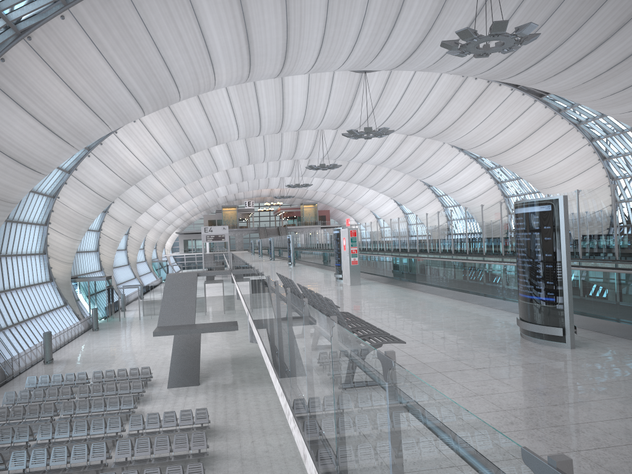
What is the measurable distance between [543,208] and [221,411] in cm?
1732

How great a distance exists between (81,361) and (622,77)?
3599cm

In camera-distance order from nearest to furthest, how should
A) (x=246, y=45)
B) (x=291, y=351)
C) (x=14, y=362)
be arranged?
(x=291, y=351) → (x=246, y=45) → (x=14, y=362)

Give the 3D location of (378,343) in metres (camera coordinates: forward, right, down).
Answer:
(5.24, 0.59, 1.02)

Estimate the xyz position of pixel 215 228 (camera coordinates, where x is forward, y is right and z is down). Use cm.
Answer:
(3199, -586, -49)

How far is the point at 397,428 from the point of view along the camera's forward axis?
71.5 inches

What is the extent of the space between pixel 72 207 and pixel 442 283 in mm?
37286

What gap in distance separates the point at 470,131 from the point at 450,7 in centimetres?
2367

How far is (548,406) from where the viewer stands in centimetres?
456

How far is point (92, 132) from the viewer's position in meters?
28.6

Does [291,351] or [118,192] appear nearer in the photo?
[291,351]

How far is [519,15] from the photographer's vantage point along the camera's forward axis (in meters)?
28.2

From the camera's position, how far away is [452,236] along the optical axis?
16.2 metres

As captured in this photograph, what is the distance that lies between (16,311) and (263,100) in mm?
23152

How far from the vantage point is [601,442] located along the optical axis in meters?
3.75

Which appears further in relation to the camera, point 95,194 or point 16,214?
point 95,194

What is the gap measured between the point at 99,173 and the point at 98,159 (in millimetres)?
1451

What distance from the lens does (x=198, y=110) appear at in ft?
138

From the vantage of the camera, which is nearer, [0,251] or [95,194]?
[0,251]

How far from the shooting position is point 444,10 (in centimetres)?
2748

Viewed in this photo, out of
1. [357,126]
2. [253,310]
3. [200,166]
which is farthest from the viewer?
[200,166]

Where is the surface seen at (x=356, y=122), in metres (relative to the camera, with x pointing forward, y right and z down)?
(49.45, 3.65, -10.34)

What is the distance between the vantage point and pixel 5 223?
1346 inches
